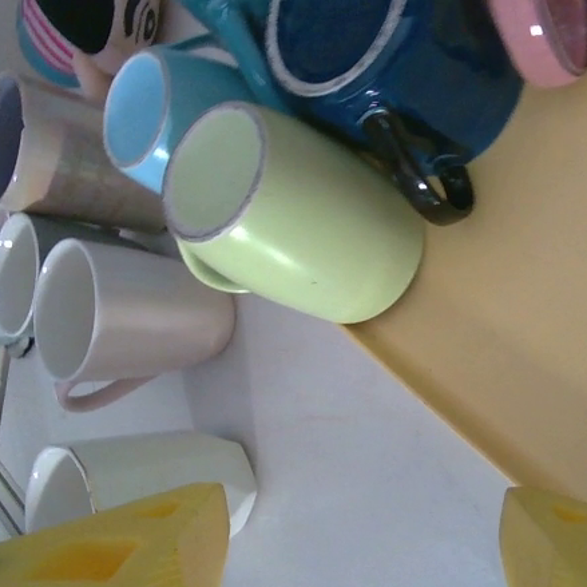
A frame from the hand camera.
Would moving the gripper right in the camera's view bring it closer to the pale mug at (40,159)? no
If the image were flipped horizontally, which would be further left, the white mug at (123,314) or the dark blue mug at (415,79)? the dark blue mug
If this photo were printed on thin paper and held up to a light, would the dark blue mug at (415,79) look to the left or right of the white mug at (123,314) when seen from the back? left
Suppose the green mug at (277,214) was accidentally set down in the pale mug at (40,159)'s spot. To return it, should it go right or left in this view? right
